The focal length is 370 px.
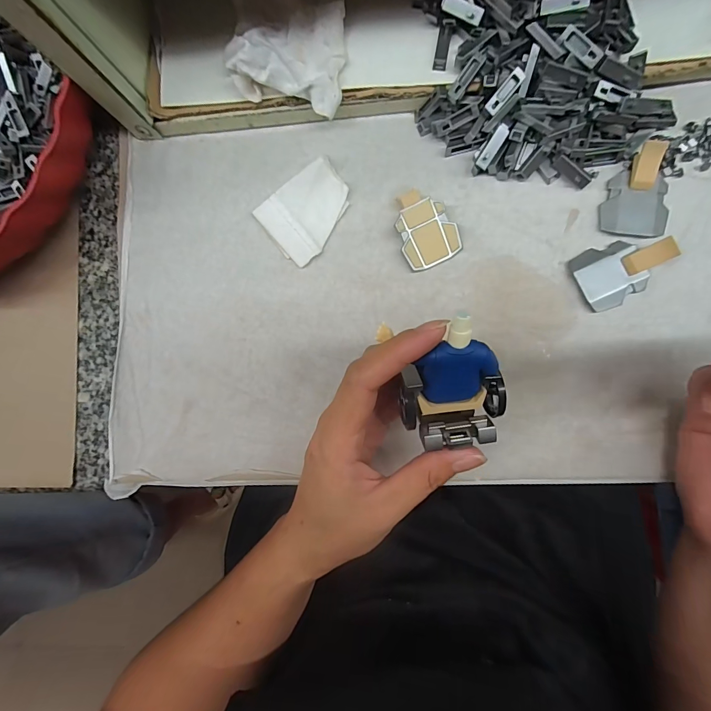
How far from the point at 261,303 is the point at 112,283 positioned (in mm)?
106

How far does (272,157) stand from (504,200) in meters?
0.15

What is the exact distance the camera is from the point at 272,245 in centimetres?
23.7

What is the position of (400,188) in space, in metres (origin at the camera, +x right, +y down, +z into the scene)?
(0.028, -0.104, 0.229)

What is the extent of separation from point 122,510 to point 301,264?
612 mm

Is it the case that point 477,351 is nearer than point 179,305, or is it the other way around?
point 477,351

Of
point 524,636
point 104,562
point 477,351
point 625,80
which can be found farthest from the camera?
point 104,562

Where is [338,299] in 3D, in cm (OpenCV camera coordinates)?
(-1.0, -3.6, 23.2)

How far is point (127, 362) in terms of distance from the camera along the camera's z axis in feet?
0.80

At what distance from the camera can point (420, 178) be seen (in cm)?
22.8

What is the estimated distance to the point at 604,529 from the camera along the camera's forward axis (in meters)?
0.29

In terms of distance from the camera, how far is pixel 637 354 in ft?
0.68

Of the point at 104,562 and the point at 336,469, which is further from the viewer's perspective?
the point at 104,562

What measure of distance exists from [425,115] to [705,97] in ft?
0.51

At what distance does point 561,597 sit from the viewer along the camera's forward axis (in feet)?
0.91

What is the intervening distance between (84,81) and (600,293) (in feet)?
1.01

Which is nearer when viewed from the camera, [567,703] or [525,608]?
[567,703]

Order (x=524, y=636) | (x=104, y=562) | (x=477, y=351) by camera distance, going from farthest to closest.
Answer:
(x=104, y=562) → (x=524, y=636) → (x=477, y=351)

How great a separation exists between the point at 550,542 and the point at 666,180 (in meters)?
0.26

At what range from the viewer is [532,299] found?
0.22 metres

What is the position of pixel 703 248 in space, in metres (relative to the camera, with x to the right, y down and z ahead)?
(0.194, -0.060, 0.204)

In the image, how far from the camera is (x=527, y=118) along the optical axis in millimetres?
202

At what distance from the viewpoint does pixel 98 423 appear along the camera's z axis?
0.25 m
